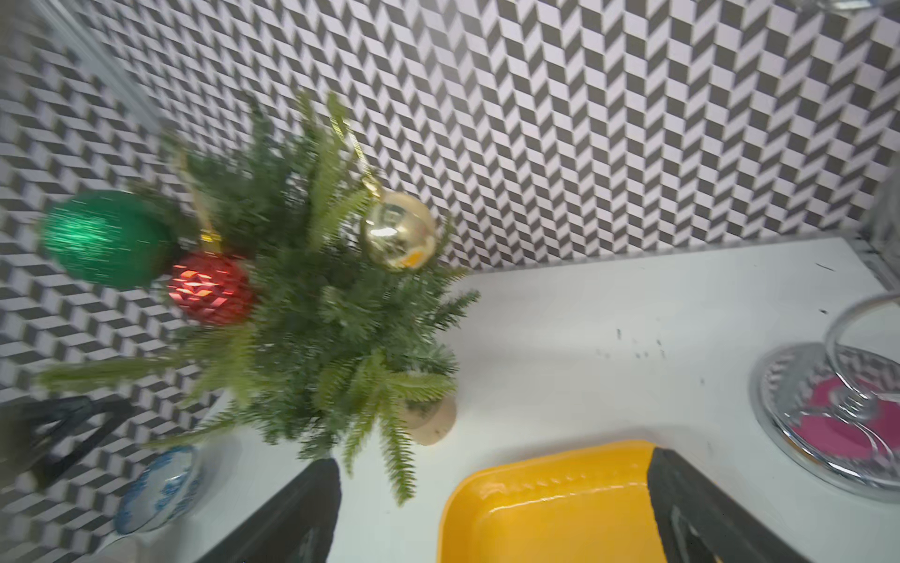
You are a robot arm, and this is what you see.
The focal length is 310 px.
the green bauble near (108, 239) lateral position vs fingertips:
22.1 centimetres to the left
the yellow tray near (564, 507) up/down offset (gripper frame):
25.8 centimetres down
the gold bauble near (398, 224) relative to gripper:
5.1 centimetres to the left / 2.7 centimetres up / 16.1 centimetres forward
the green bauble near (108, 239) up/down offset (gripper frame):
2.9 centimetres up
the yellow tray camera depth:
33.9 centimetres
forward distance from the gripper tips along the gripper's axis to the green bauble near (108, 239):
12.1 centimetres
